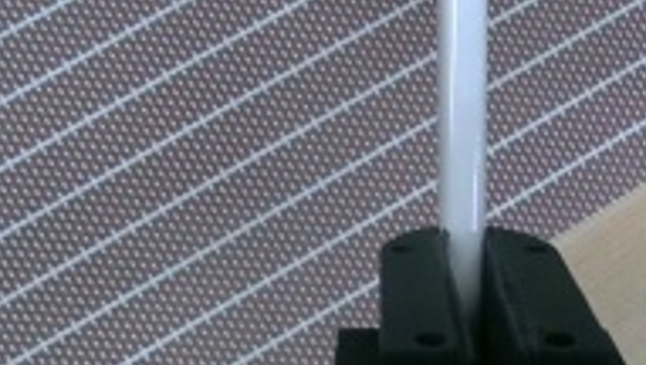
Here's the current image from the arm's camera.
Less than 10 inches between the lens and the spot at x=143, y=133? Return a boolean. True
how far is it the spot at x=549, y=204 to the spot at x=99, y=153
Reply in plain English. A string stretched from the spot at x=549, y=204 to the spot at x=99, y=153 would measure 4.0 inches.
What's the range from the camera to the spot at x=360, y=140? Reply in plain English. The spot at x=360, y=140 is at a depth of 6.7 inches.
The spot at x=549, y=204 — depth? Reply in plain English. Seen from the camera, the spot at x=549, y=204 lies at a depth of 6.6 inches.
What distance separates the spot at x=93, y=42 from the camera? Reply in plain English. The camera sees the spot at x=93, y=42 at a depth of 6.8 inches.
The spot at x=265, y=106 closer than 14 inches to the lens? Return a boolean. True
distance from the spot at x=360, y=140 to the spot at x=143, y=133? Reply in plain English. The straight-line distance between the spot at x=360, y=140 and the spot at x=143, y=133 is 1.9 inches.
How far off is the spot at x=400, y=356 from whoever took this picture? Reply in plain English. The camera sees the spot at x=400, y=356 at a depth of 2.9 inches.
